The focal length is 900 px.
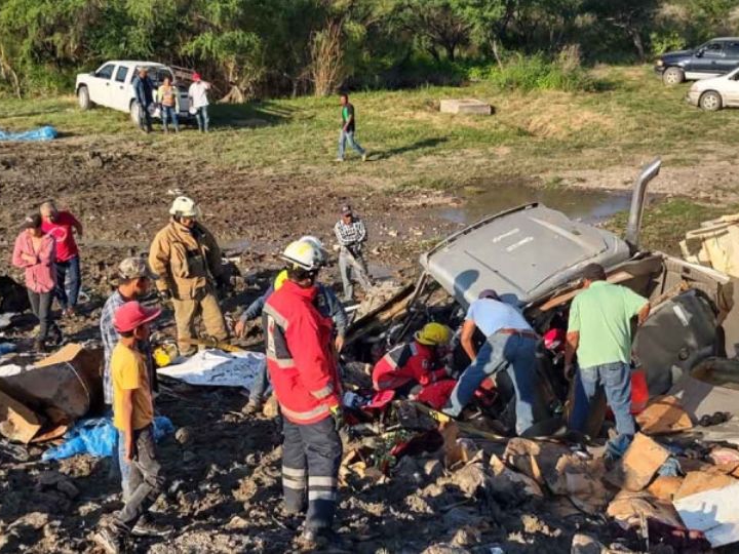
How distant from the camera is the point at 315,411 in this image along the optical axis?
15.7ft

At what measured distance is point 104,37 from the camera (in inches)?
989

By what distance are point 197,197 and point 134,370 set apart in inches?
415

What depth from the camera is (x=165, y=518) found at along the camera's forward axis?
16.9 ft

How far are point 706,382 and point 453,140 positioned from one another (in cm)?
1367

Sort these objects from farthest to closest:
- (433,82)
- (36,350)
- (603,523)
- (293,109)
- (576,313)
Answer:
(433,82) > (293,109) > (36,350) > (576,313) > (603,523)

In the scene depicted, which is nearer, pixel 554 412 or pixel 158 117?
pixel 554 412

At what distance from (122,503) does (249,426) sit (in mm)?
1503

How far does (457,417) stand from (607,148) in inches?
541

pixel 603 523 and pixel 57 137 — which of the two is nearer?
pixel 603 523

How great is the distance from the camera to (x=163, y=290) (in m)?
8.12

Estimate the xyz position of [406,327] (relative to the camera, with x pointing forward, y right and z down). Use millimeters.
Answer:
(7828, 326, 444)

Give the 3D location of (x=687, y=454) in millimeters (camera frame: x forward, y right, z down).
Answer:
(6264, 2206, 1237)

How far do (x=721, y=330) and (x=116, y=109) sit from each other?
17.8 meters

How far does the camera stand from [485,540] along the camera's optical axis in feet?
15.9

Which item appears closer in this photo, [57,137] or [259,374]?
[259,374]

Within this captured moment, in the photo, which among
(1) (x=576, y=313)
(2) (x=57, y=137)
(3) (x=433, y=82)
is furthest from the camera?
(3) (x=433, y=82)

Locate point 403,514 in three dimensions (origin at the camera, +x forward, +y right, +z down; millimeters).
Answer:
(5153, 197, 1366)

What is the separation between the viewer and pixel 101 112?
2246 centimetres

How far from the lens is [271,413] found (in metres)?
6.80

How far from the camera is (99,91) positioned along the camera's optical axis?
22.2 meters

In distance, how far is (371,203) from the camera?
14.8m

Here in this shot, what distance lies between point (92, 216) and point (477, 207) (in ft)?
20.2
